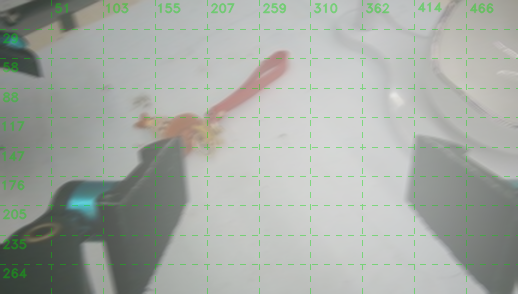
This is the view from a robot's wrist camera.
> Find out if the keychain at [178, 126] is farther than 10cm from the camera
yes
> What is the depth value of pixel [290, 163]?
26.1cm
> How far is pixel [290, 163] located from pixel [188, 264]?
11.2cm
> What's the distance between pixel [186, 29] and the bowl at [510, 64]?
33.3cm
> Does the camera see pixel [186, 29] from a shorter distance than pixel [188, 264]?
no
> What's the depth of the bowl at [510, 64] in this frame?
24.8cm
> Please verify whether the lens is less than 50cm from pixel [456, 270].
yes
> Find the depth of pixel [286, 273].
21.6cm
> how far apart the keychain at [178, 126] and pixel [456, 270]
23.2cm
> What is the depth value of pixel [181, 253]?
23.4cm
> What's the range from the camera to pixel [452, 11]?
21.1cm
